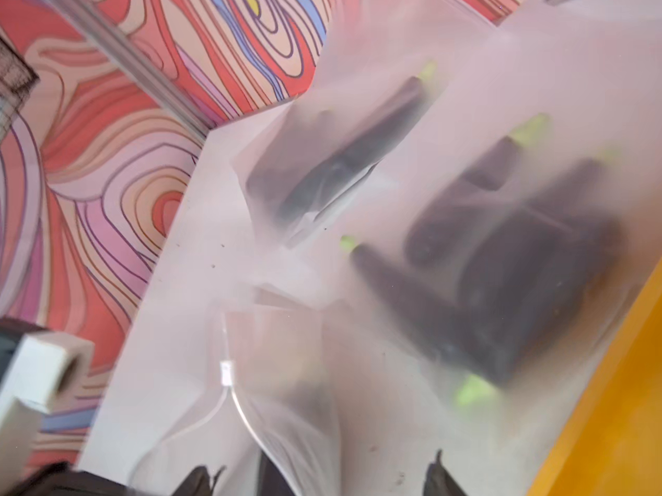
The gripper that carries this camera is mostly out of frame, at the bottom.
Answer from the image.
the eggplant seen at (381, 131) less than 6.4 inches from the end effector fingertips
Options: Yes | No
No

